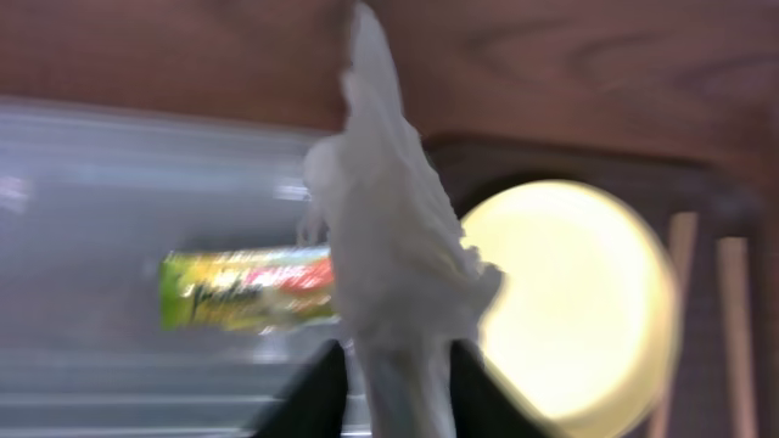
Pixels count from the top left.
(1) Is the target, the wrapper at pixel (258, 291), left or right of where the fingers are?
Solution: left
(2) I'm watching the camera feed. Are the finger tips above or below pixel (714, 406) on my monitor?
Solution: above
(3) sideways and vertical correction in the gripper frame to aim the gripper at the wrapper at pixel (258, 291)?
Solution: left 8.5cm, down 8.0cm
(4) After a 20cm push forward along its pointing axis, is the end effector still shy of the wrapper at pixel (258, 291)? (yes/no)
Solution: no
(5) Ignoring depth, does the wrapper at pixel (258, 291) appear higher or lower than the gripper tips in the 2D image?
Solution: higher
